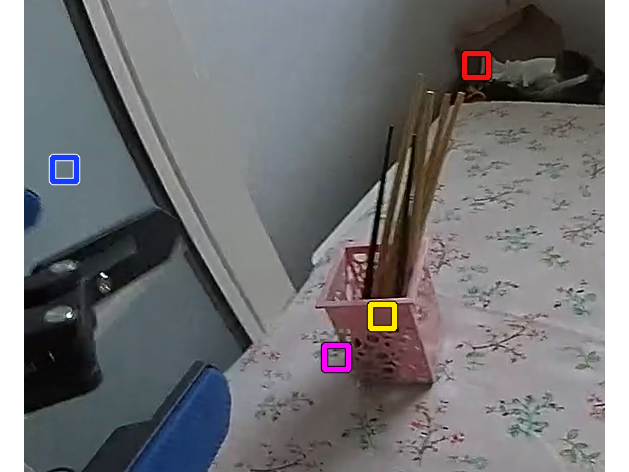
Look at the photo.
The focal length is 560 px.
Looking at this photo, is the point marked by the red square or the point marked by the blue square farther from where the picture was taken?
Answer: point marked by the red square
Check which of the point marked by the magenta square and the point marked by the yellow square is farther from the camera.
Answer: point marked by the magenta square
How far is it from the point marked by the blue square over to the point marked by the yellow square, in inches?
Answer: 11.2
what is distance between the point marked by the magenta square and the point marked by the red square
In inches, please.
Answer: 27.1
